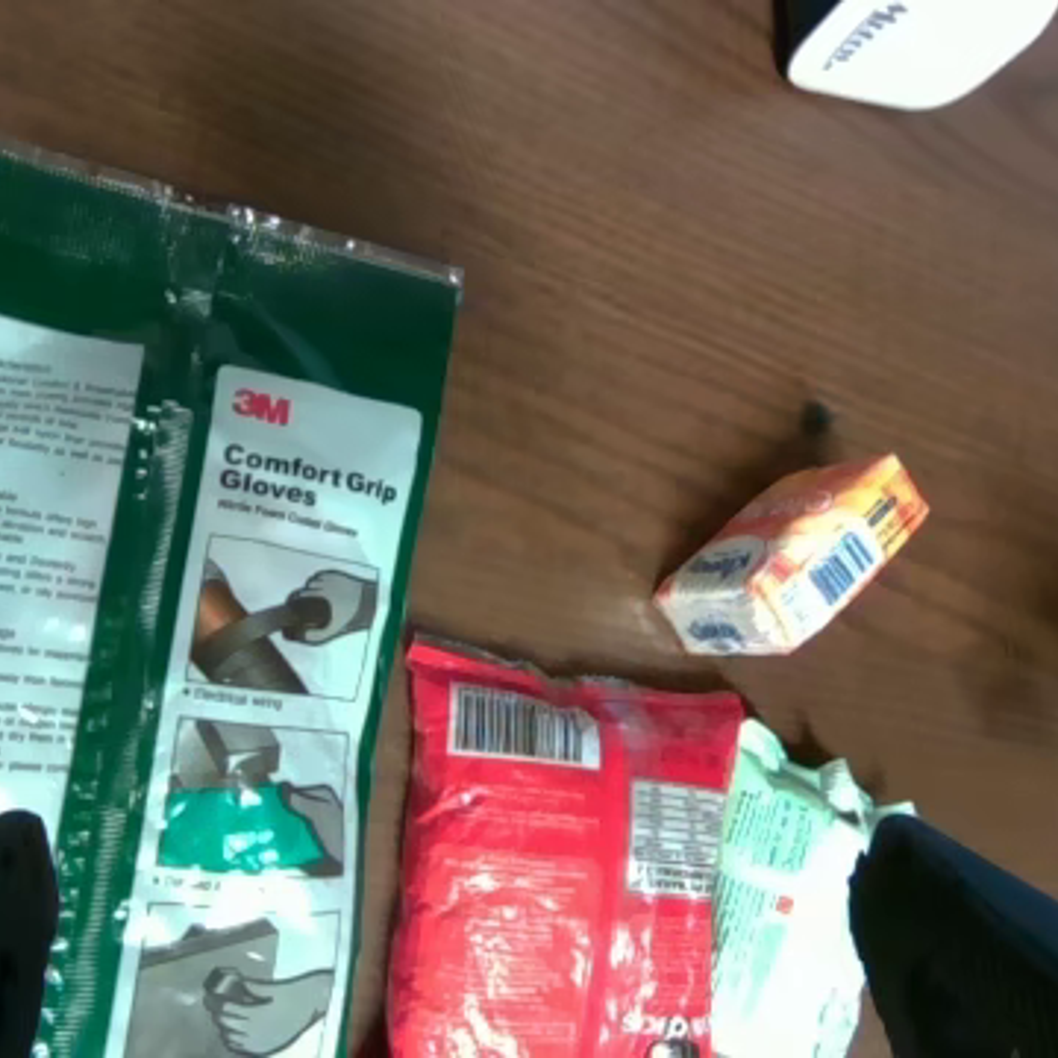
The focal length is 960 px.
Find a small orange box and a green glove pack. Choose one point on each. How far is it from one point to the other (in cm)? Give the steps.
Small orange box: pixel (789, 559), depth ≈ 27.6 cm
Green glove pack: pixel (177, 377), depth ≈ 25.5 cm
Offset in the image plane ≈ 17.8 cm
Depth offset = 27.6 - 25.5 = 2.1 cm
Total distance = √(offset in the image plane² + depth offset²) = √(17.8² + 2.1²) = 17.9 cm
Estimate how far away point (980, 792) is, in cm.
36.8
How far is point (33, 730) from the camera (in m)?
0.237
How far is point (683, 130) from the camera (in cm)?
34.1
